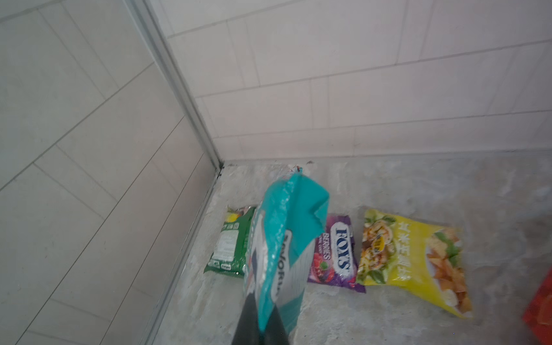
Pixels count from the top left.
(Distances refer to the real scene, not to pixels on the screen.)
distance from the point at (95,171) to the point at (253,193)? Answer: About 33.9 centimeters
how far is the point at (312,343) from the point at (18,43) in real life Answer: About 56.1 centimeters
Looking at this photo, what's the depth of the point at (18,43)? Answer: About 24.9 centimeters
So how far away from us is the point at (253,193) in this picture? Answer: About 57.1 centimeters
